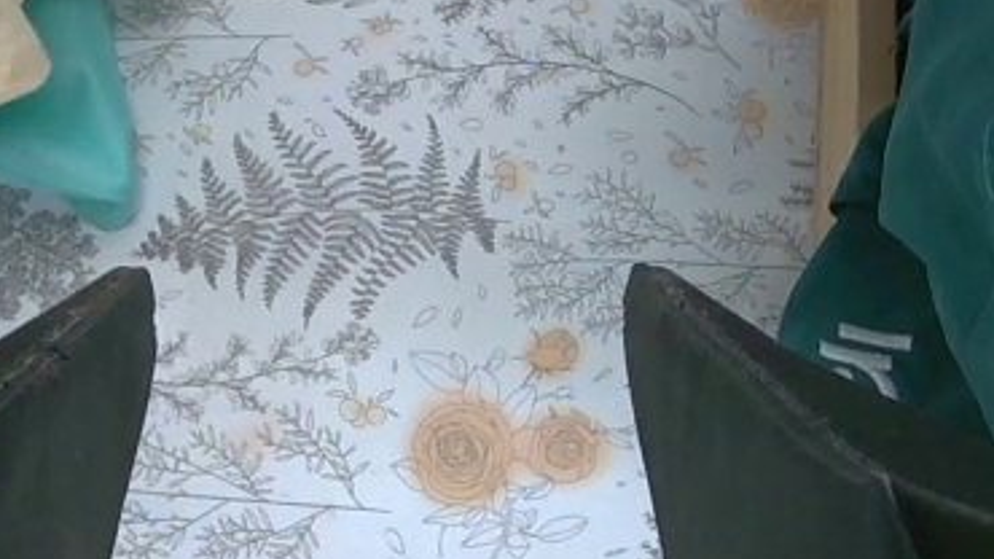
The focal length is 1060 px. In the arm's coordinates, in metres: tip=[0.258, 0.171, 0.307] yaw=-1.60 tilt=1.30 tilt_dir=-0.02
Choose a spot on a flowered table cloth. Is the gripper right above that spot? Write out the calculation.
Flowered table cloth: pixel (425, 227)
Spot straight below the gripper: (428, 515)
Error right in the picture ≈ 0.000 m
Error up in the picture ≈ 0.121 m
Picture right, in the arm's axes = (cos(yaw), sin(yaw)) = (cos(-1.60), sin(-1.60)) = (-0.029, -1.000)
Picture up, in the arm's axes = (-sin(yaw), cos(yaw)) = (1.000, -0.029)
Move = error right · picture right + error up · picture up = 0.000 · (-0.029, -1.000) + 0.121 · (1.000, -0.029) = (0.121, -0.004) m
Goal = tip + move = (0.258, 0.171) + (0.121, -0.004) = (0.379, 0.167) m
Distance to move = √(0.121² + (-0.004)²) = 0.121 m
Lined up (within 0.02 m)? 0.121 ≥ 0.02, so no
